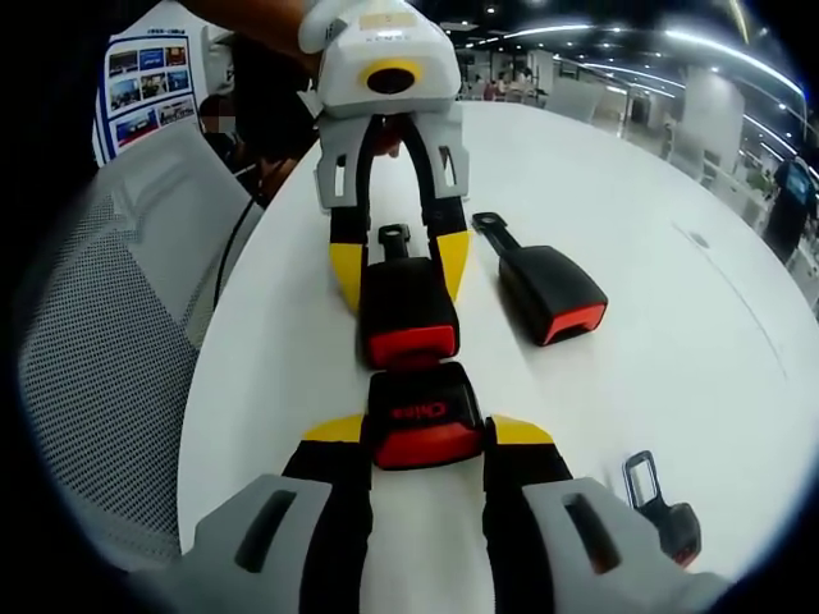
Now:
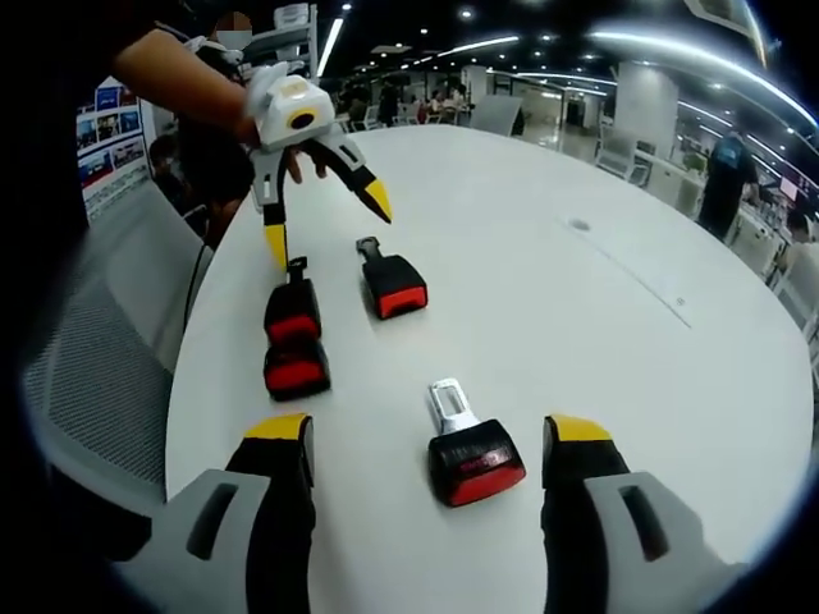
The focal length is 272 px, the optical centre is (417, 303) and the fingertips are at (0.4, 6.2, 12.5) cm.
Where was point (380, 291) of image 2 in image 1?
[549, 304]
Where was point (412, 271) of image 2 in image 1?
[586, 278]
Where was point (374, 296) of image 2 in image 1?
[539, 311]
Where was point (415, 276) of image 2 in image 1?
[593, 288]
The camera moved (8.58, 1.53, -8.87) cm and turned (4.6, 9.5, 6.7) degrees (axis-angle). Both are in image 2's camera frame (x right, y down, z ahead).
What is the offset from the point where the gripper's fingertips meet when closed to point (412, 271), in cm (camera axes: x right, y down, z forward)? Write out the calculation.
Match in image 1: (586, 278)
Lens distortion: too large to triangulate
Depth by eye ≈ 25.7 cm
Right of the camera = (x - centre x) × depth / focal length = (412 - 417) × 25.7 / 272 = -0.5 cm
Down from the camera = (y - centre y) × depth / focal length = (271 - 303) × 25.7 / 272 = -3.0 cm
From the fingertips = (right, down, depth) - fingertips = (-0.5, -3.0, 25.7) - (0.4, 6.2, 12.5) = (-0.9, -9.2, 13.2) cm
Is that point where the fingertips would close? no
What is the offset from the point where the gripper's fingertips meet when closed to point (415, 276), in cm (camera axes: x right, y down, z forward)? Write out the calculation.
Match in image 1: (593, 288)
Lens distortion: too large to triangulate
Depth by eye ≈ 25.1 cm
Right of the camera = (x - centre x) × depth / focal length = (415 - 417) × 25.1 / 272 = -0.2 cm
Down from the camera = (y - centre y) × depth / focal length = (276 - 303) × 25.1 / 272 = -2.5 cm
From the fingertips = (right, down, depth) - fingertips = (-0.2, -2.5, 25.1) - (0.4, 6.2, 12.5) = (-0.6, -8.7, 12.6) cm
Is that point where the fingertips would close? no
